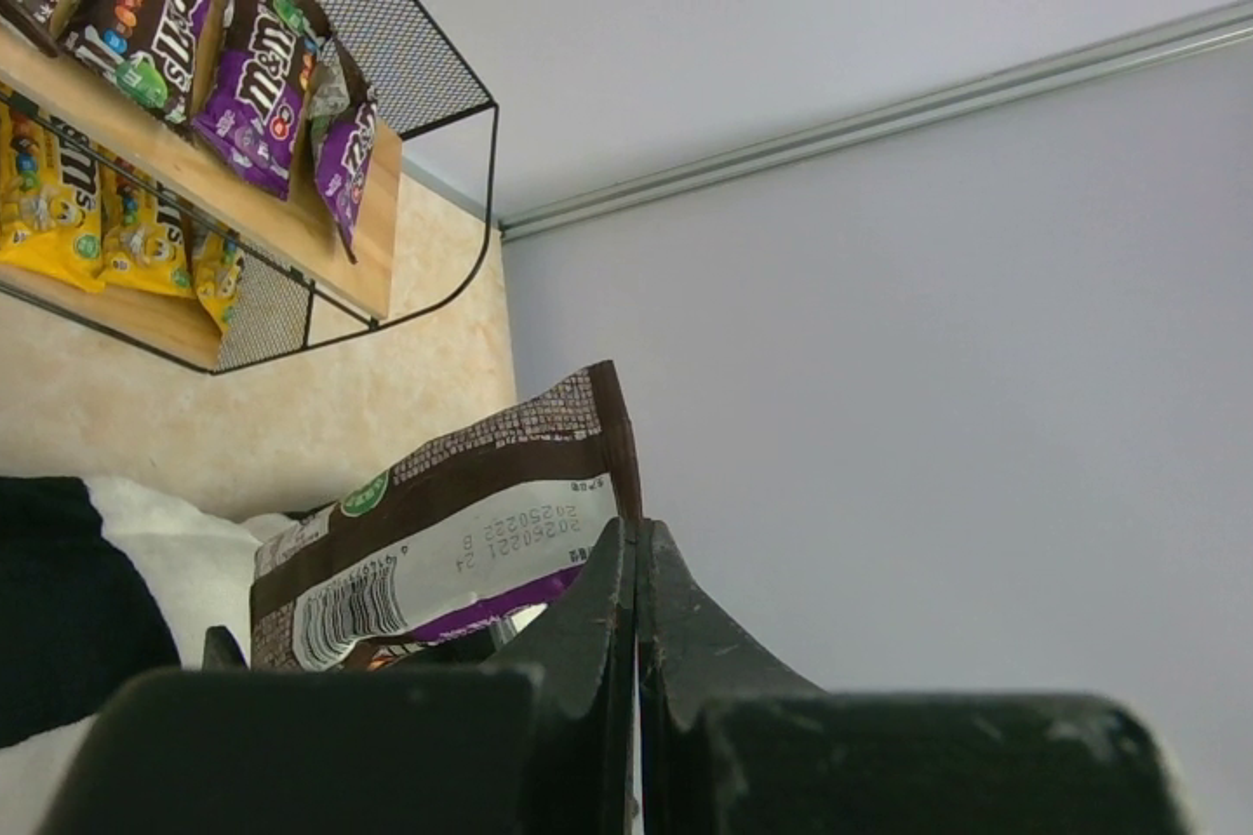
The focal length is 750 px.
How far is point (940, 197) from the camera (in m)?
0.912
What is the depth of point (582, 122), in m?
0.874
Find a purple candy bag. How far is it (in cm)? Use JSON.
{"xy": [247, 122], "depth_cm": 39.1}
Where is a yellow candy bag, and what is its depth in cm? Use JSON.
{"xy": [42, 166], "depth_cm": 43.0}
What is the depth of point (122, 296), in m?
0.490
